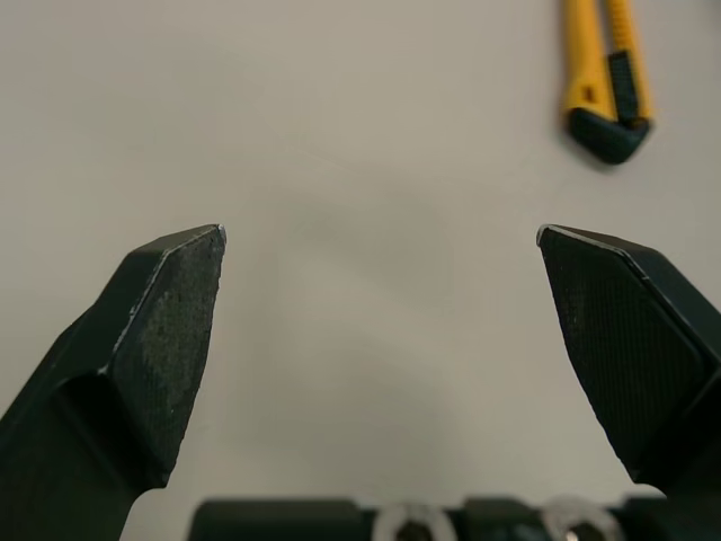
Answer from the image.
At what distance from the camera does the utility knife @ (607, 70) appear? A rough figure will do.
Roughly 0.21 m from the viewpoint.

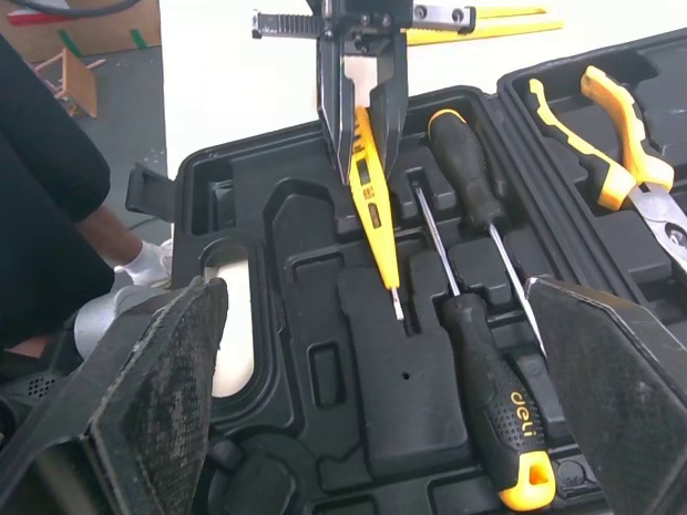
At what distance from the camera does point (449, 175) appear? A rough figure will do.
Roughly 0.24 m from the viewpoint.

